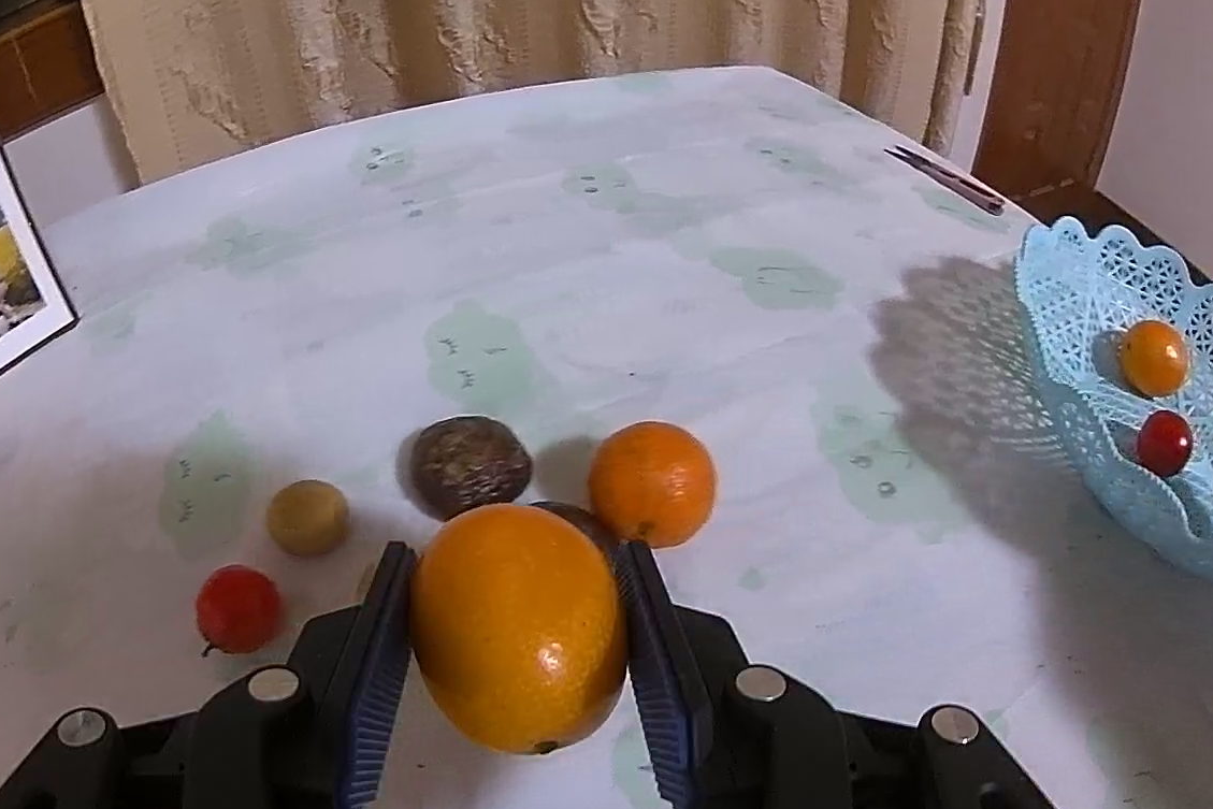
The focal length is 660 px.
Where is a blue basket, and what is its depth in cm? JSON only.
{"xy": [1074, 284], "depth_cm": 23.8}
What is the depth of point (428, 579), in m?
0.10
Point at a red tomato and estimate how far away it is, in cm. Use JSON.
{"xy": [240, 609], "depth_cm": 17.6}
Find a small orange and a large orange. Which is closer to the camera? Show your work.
Small orange: pixel (651, 478), depth ≈ 18.3 cm
Large orange: pixel (514, 600), depth ≈ 9.6 cm
Comparison: 9.6 < 18.3
Closer to the camera: large orange
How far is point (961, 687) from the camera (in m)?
0.15
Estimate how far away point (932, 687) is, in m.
0.15
